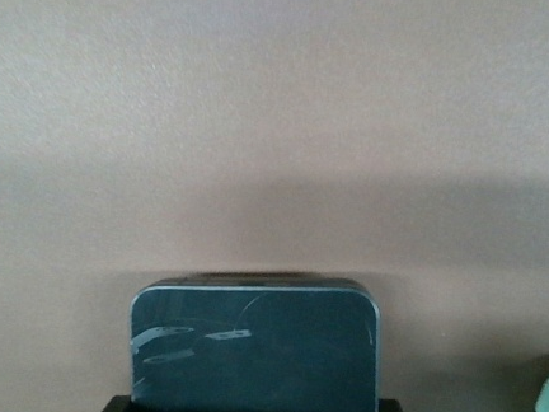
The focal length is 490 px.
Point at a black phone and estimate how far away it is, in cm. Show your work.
Location: (253, 354)
Edges: (144, 408), (376, 408)
Size in the image = 376 - 144 = 232 px
Real size ~ 7.1 cm
Distance from the camera = focal length * real size / size in the image = 490 * 7.1 / 232 = 15.0 cm
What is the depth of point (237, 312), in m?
0.148
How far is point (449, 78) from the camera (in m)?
0.161
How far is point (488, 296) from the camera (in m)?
0.174
